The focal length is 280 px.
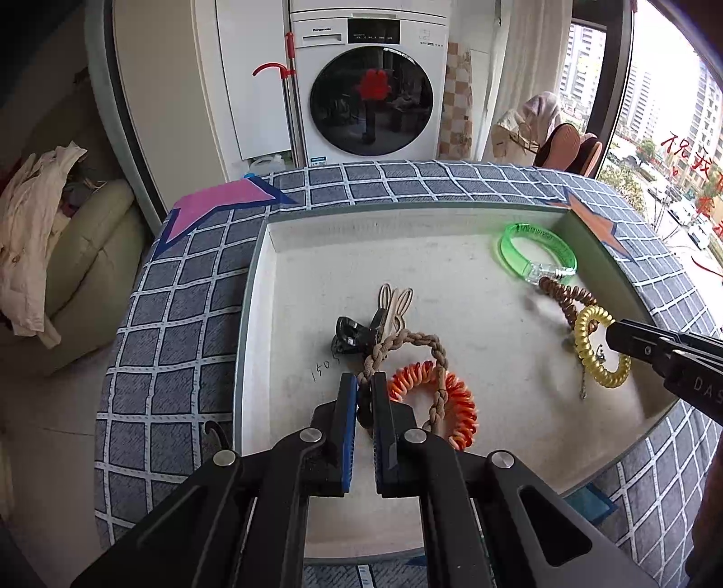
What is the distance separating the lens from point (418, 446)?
73mm

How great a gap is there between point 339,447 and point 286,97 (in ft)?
3.07

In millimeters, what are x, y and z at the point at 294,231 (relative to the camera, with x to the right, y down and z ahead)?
(-54, -60, 203)

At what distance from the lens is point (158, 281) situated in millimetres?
208

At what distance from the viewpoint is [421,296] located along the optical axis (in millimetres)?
186

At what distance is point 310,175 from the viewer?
0.974ft

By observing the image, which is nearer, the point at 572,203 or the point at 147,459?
the point at 147,459

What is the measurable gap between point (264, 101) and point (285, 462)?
117.1 cm

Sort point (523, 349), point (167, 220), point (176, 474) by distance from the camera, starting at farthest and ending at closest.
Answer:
point (167, 220), point (523, 349), point (176, 474)

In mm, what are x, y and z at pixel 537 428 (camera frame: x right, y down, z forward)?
(100, 69, 129)

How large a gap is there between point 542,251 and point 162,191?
3.369ft

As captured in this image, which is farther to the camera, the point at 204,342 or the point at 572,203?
the point at 572,203

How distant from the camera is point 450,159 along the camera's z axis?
1188 mm

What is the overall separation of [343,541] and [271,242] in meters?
0.20

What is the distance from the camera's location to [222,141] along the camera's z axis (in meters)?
0.68

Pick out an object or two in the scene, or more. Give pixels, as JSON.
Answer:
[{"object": "orange coil tie", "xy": [452, 407]}]

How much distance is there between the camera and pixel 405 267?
0.663ft

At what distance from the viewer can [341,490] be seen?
0.211 feet
